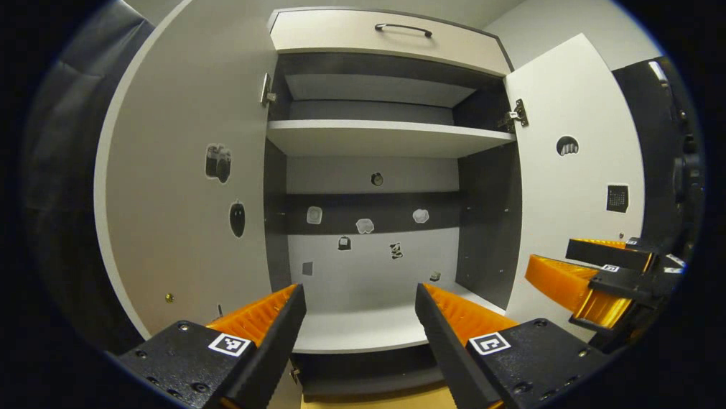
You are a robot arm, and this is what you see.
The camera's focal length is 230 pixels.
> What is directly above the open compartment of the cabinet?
A drawer front with a dark handle is above the open compartment.
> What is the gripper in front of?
An open, mostly empty cabinet
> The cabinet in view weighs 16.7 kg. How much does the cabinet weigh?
16.7 kg
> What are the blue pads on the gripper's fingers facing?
The pads are orange, not blue; they face the cabinet.
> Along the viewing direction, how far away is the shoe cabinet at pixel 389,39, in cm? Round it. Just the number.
31
